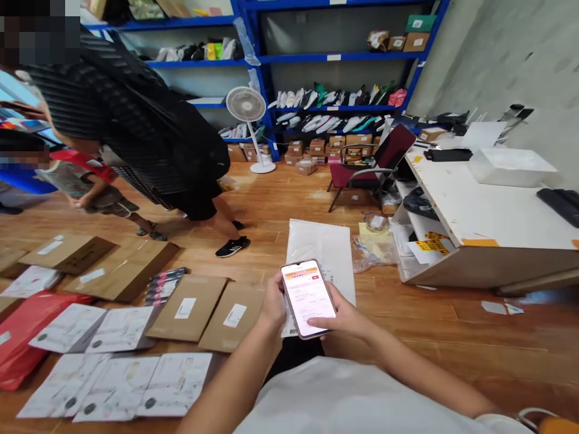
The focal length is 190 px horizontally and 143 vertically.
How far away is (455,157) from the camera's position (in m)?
1.077

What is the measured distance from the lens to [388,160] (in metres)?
1.375

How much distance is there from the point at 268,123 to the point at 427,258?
2.334 meters

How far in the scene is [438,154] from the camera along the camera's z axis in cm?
110.6

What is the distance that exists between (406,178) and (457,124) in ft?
2.529

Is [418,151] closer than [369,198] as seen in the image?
Yes

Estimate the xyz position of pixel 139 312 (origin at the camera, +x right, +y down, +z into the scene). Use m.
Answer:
(-0.913, 0.780, 1.276)

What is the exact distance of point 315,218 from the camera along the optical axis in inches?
72.96

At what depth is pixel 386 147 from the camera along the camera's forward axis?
58.20 inches

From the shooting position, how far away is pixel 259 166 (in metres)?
2.641

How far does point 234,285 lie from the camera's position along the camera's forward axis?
137.8cm

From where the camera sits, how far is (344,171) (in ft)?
5.920

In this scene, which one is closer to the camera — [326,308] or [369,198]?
[326,308]

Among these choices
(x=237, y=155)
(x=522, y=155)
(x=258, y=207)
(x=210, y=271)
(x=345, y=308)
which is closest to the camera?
(x=345, y=308)

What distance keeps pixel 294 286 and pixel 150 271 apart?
171.5 cm

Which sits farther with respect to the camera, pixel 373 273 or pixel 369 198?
pixel 369 198

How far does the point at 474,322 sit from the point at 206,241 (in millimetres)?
2189

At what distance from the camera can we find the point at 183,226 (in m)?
2.105

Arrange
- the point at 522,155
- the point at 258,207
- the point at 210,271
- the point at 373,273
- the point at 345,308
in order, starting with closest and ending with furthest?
the point at 345,308, the point at 522,155, the point at 373,273, the point at 210,271, the point at 258,207

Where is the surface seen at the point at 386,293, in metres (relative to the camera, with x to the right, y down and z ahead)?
(0.692, 0.723, 1.281)

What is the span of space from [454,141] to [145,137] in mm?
1761

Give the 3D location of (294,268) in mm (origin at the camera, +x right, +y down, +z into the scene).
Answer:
(11, 131, 361)

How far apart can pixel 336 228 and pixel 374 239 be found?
125.8 cm
